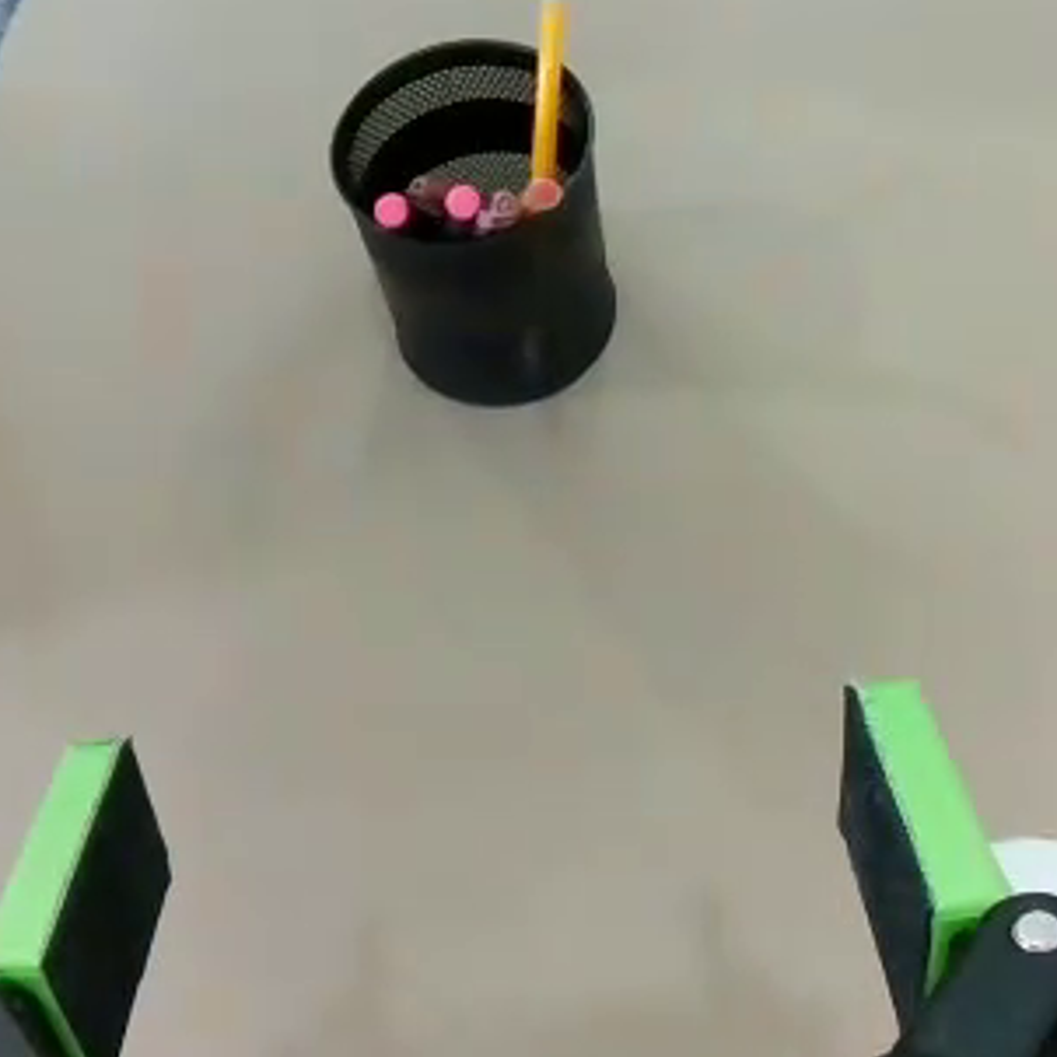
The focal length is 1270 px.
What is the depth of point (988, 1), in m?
0.512
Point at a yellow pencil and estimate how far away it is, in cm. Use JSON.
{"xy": [547, 68], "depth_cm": 38.7}
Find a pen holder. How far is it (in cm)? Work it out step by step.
Position in the image: (498, 313)
Endpoints: (450, 43), (495, 404)
Size in the image = √((495 - 450)² + (404 - 43)²) = 364 px
Real size ≈ 12.5 cm
Depth = focal length · real size / size in the image = 1270 · 12.5 / 364 = 43.6 cm
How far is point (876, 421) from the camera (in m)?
0.425
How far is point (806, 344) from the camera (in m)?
0.445
